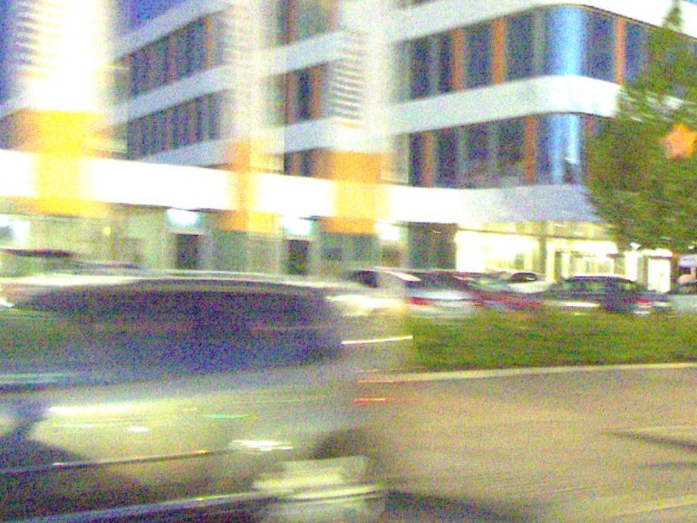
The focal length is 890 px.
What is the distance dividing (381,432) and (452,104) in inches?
1120

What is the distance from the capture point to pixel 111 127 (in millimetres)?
11759

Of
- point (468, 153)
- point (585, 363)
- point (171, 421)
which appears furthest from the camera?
point (468, 153)

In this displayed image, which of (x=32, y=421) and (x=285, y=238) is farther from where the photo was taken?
(x=285, y=238)

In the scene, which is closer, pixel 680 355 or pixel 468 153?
pixel 680 355

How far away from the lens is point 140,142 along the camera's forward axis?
52352 millimetres

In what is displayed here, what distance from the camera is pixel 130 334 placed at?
497 cm

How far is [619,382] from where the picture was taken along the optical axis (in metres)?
14.8

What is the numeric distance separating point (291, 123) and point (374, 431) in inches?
1403

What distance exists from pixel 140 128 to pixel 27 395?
49.6m

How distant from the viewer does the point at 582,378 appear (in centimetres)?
1527

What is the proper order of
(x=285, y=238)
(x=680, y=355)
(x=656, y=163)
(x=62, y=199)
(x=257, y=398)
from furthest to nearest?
(x=285, y=238), (x=656, y=163), (x=680, y=355), (x=62, y=199), (x=257, y=398)

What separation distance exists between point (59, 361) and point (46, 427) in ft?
5.10

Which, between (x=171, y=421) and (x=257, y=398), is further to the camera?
(x=257, y=398)

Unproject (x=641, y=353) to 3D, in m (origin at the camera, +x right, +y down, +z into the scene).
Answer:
(5.62, 1.70, 17.25)

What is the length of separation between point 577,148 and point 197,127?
2285 centimetres

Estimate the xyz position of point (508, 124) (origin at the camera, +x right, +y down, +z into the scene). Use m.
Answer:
(5.61, -4.61, 31.61)

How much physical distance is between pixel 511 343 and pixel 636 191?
12.5 meters

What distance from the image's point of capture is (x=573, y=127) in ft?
99.8

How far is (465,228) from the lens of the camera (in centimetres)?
3374

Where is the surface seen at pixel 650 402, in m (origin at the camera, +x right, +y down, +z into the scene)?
(4.31, 1.95, 12.83)

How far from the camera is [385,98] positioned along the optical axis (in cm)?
1508

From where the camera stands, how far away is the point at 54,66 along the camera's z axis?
12120mm
